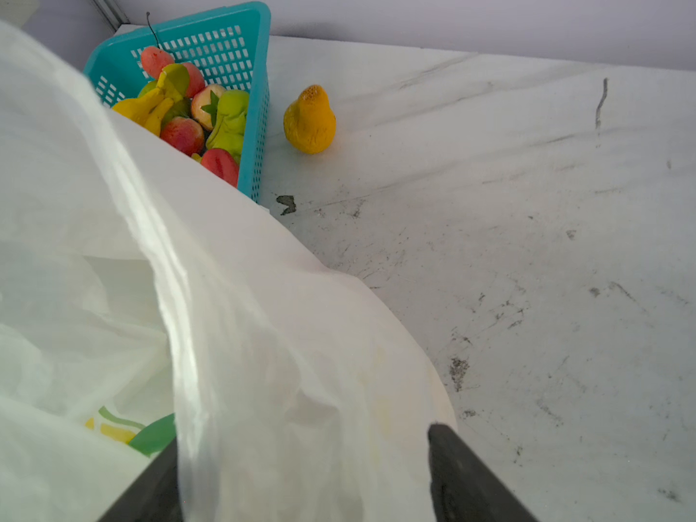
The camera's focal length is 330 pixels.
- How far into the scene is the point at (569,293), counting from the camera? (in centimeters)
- 32.9 cm
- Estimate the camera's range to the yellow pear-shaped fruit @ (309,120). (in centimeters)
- 37.0 cm
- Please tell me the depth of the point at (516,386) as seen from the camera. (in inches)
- 12.0 in
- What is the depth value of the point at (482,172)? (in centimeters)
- 38.5 cm
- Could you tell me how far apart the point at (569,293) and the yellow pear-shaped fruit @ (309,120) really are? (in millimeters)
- 308 mm
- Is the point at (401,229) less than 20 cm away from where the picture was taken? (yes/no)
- No
